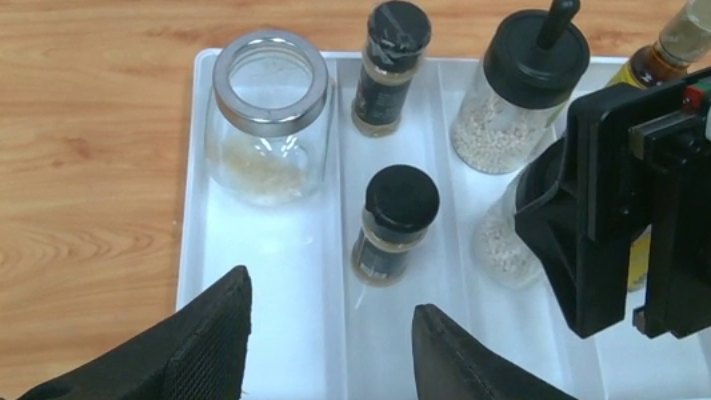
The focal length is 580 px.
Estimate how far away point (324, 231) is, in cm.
42.1
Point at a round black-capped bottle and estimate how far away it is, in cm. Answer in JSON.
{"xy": [398, 42], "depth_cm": 35.7}
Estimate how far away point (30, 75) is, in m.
0.459
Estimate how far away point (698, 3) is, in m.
0.325
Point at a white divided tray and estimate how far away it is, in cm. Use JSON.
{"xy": [331, 324], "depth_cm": 39.4}
